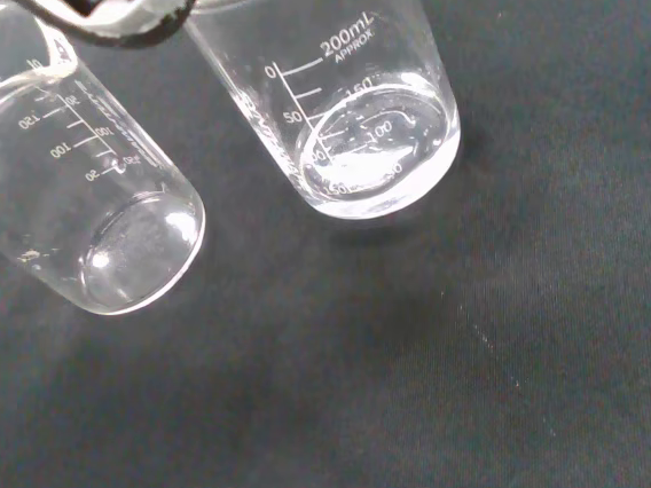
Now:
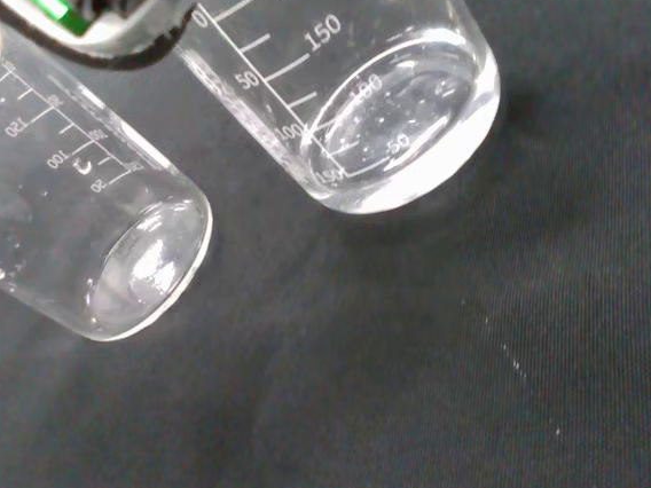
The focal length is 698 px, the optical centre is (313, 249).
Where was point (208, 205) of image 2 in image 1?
[200, 201]
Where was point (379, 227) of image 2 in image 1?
[365, 231]
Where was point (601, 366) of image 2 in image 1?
[545, 341]
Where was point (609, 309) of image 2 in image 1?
[549, 302]
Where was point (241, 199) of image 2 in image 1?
[230, 197]
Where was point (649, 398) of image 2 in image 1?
[578, 362]
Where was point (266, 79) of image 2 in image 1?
[306, 116]
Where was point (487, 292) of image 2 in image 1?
[459, 287]
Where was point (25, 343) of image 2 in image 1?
[11, 314]
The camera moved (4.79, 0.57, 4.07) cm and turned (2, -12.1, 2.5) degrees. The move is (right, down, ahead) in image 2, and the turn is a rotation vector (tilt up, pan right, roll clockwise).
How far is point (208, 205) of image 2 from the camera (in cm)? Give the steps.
Match in image 1: (200, 201)
Lens distortion: small
Without the rotation = (200, 201) rotated by (-2, 12.1, -2.5) degrees = (347, 228)
Shift in x = 347 − 208 = 139 px
Pixels from centre = 347 − 313 = 34 px
Depth = (focal length × move right − pixels from centre × move ahead) / shift = (698 × 4.79 − 34 × 4.07) / 139 = (3343.42 − 138.38) / 139 = 3205.04 / 139 = 23.1 cm
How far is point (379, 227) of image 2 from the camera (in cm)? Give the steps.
Match in image 1: (365, 231)
Lens distortion: small
Without the rotation = (365, 231) rotated by (-2, 12.1, -2.5) degrees = (517, 250)
Shift in x = 517 − 379 = 138 px
Pixels from centre = 517 − 313 = 204 px
Depth = (focal length × move right − pixels from centre × move ahead) / shift = (698 × 4.79 − 204 × 4.07) / 138 = (3343.42 − 830.28) / 138 = 2513.14 / 138 = 18.2 cm
